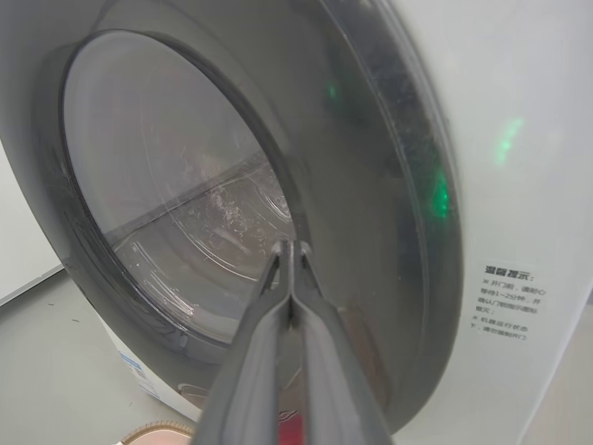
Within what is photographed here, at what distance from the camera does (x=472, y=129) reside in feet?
0.390

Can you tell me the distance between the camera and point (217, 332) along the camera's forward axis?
0.341 m

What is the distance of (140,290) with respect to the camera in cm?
37.2

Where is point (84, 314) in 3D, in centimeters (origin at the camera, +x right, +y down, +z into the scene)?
(-59.1, 25.7, 80.7)

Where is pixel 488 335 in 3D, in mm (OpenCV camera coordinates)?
(95, 56, 155)

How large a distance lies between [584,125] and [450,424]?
0.184 metres

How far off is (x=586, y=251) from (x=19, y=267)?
3.841 feet

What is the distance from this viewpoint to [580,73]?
99 mm

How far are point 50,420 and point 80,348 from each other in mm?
181

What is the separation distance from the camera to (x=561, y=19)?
0.310ft

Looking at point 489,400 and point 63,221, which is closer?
point 489,400

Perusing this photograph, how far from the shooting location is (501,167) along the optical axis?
0.397 feet

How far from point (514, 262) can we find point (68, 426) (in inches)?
29.88

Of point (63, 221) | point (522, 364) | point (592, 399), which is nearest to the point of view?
point (522, 364)

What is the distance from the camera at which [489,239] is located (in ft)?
0.443

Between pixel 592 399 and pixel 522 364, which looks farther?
pixel 592 399

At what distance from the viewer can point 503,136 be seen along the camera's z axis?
116mm
